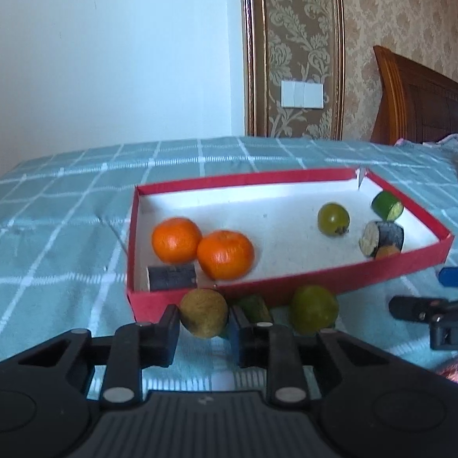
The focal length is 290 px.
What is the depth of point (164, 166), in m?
0.495
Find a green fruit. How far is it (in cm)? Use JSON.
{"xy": [333, 220], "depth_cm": 27.3}
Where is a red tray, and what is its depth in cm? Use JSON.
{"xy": [292, 282], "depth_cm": 19.1}
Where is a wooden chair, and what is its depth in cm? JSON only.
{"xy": [421, 101], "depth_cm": 95.4}
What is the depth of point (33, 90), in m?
0.671
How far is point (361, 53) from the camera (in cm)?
87.6
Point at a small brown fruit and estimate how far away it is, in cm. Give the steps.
Position in the image: (204, 312)
Endpoints: (204, 288), (204, 338)
Span in the image = 338 - 288 = 50 px
Actual span ~ 2.6 cm
Distance from the camera = focal length * actual span / span in the image = 290 * 2.6 / 50 = 15.1 cm
